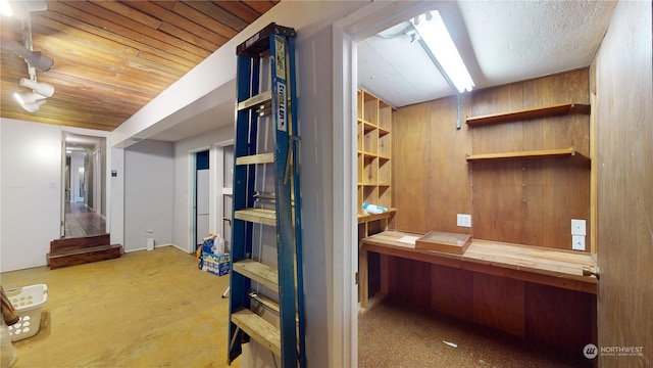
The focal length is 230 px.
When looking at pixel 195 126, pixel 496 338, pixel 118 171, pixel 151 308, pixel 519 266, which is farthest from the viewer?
pixel 118 171

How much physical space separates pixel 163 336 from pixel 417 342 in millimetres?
2238

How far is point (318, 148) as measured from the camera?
1.07m

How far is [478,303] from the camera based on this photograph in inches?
87.4

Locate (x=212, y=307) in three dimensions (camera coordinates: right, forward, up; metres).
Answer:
(-1.26, 2.56, -1.37)

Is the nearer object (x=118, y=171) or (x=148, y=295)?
(x=148, y=295)

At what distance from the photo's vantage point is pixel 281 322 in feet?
3.27

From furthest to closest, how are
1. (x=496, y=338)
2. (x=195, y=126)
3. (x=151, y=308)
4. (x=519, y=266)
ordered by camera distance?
(x=195, y=126)
(x=151, y=308)
(x=496, y=338)
(x=519, y=266)

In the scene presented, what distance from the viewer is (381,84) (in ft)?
7.22

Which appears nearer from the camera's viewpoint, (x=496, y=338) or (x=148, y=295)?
(x=496, y=338)

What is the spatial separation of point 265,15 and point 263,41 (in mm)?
300

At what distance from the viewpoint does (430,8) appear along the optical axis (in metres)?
0.84

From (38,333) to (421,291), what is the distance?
3681 mm

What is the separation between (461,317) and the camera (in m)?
2.29

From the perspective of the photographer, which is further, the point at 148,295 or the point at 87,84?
the point at 148,295

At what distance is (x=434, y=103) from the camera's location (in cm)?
252

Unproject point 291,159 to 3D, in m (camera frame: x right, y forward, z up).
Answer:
(-0.16, 1.06, 0.11)

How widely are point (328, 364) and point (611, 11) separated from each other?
2.27 metres

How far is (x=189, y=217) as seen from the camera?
454 centimetres

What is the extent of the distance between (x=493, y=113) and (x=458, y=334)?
2051 mm

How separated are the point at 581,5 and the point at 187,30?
2215 mm

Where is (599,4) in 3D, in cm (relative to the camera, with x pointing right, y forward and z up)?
(138, 117, 91)

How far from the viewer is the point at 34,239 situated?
3785mm
